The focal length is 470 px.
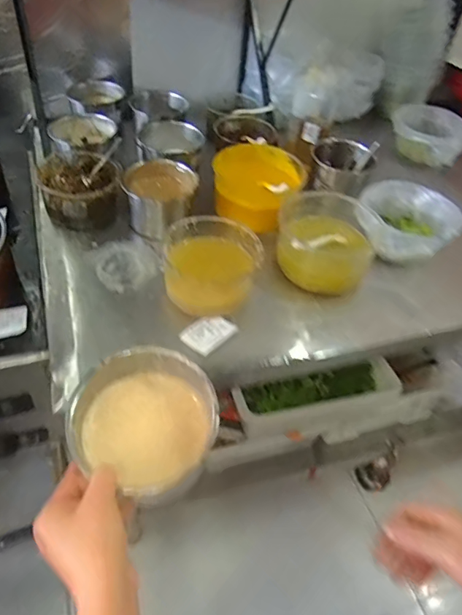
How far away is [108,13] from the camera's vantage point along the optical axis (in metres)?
1.168

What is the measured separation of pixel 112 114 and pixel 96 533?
37.30 inches

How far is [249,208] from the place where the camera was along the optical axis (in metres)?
0.879

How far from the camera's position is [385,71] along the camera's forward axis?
1.244 m

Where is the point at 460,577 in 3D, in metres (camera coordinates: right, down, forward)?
(0.193, 0.227, 0.424)

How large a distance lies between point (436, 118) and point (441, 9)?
27.6cm

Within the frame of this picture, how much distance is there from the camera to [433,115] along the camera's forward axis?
1.214 m

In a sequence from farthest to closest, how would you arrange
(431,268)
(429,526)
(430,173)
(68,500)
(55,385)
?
(430,173) > (431,268) > (55,385) > (429,526) > (68,500)

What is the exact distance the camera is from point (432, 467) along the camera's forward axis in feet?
4.786

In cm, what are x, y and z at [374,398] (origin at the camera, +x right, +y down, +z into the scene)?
(34.7, 22.0, 117.9)

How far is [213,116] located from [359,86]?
389 millimetres

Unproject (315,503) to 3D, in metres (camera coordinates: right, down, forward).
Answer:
(0.219, 0.507, 1.276)

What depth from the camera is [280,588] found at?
47.89 inches

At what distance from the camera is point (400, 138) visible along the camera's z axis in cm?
114.4

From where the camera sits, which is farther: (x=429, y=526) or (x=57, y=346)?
(x=57, y=346)

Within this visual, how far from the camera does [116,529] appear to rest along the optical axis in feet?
1.196

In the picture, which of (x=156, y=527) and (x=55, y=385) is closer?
(x=55, y=385)

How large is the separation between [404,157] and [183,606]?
1.216 m

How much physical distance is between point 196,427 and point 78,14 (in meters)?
1.181

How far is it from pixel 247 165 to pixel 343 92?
0.456 metres

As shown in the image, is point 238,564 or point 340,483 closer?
point 238,564

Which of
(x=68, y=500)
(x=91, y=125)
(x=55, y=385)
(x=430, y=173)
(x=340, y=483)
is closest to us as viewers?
(x=68, y=500)

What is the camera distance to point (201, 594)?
3.843 ft
